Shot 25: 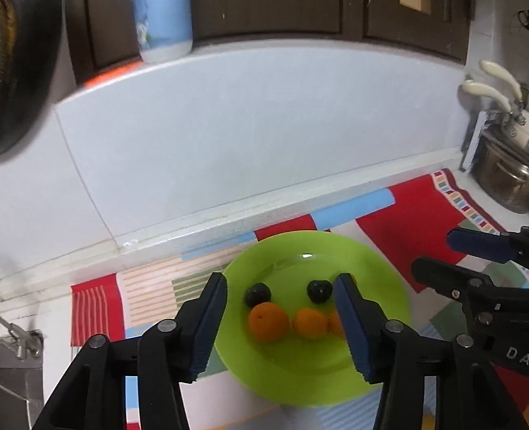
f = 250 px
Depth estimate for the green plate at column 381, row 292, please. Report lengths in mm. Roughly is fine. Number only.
257

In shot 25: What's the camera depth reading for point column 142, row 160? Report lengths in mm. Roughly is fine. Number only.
246

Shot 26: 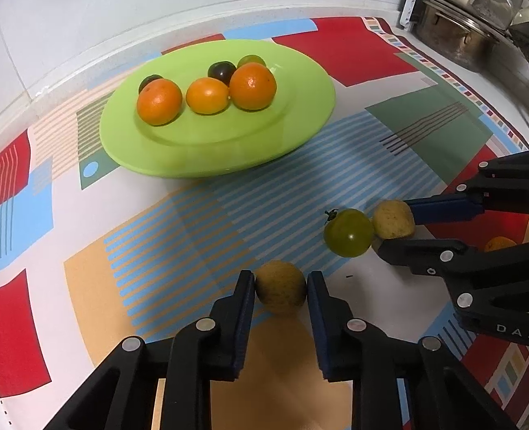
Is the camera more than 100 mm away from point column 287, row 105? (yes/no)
yes

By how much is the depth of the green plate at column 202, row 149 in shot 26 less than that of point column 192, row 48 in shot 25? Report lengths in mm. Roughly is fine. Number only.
62

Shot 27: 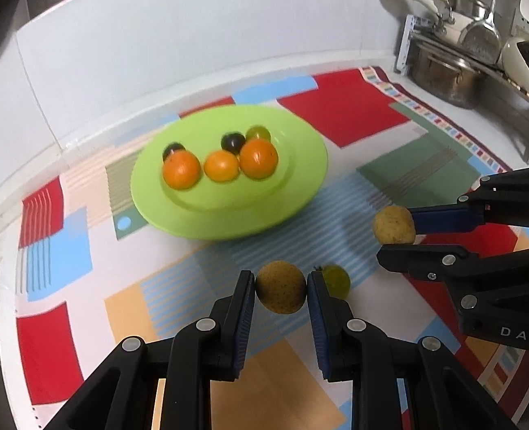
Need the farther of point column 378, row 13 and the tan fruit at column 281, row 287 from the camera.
point column 378, row 13

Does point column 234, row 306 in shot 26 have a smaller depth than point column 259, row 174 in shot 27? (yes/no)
yes

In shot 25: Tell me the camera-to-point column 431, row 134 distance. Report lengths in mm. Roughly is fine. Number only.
385

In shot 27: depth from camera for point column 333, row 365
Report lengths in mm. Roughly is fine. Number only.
67

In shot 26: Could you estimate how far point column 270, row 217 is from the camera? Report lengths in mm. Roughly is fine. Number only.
157

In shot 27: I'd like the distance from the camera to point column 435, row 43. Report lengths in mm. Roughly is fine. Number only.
344

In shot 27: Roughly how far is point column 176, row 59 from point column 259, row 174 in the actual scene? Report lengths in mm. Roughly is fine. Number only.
220

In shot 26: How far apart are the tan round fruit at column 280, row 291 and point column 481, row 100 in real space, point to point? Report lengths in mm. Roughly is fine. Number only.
449

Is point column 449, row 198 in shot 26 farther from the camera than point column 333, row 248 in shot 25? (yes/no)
no

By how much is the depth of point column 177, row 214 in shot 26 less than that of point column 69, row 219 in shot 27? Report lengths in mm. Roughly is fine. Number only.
86

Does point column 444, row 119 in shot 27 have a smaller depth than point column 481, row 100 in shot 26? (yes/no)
no

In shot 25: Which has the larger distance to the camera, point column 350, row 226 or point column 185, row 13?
point column 350, row 226

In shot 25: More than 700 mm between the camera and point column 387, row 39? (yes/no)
no

